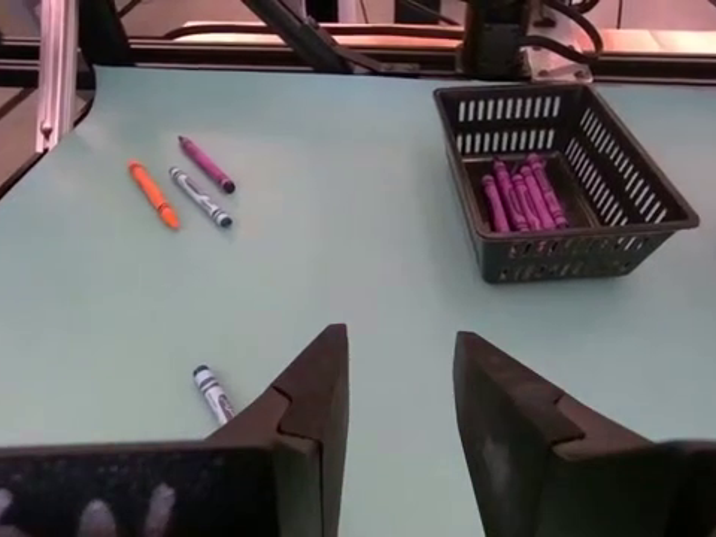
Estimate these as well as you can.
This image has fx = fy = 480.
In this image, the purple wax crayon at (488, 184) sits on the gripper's right.
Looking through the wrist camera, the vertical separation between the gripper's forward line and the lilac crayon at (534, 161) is 0.6 centimeters up.
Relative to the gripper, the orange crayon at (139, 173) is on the left.
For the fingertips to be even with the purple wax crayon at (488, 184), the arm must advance 23.7 centimeters.
